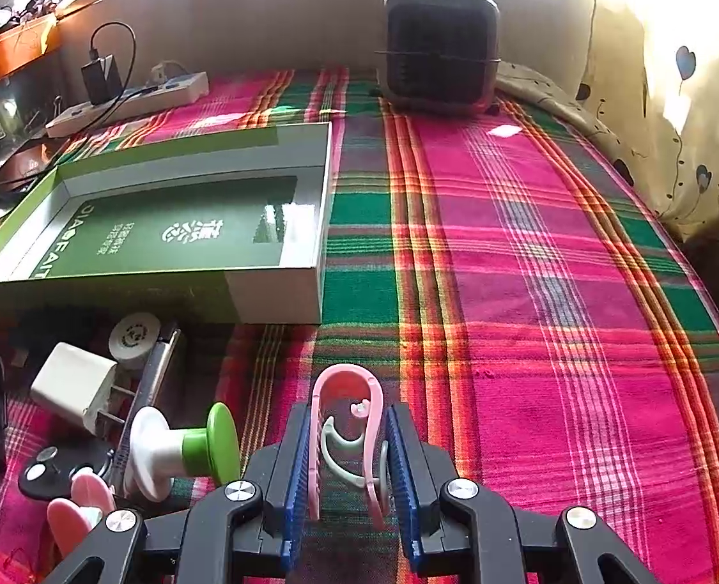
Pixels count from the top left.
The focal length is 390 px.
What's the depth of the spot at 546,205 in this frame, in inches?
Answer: 10 inches
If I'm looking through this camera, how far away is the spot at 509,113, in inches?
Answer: 15 inches
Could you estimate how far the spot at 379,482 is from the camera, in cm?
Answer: 10 centimeters
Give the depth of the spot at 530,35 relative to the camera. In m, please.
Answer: 0.45 meters
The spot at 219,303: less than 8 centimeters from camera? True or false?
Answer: False
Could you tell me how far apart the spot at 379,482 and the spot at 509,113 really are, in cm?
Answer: 42 centimeters
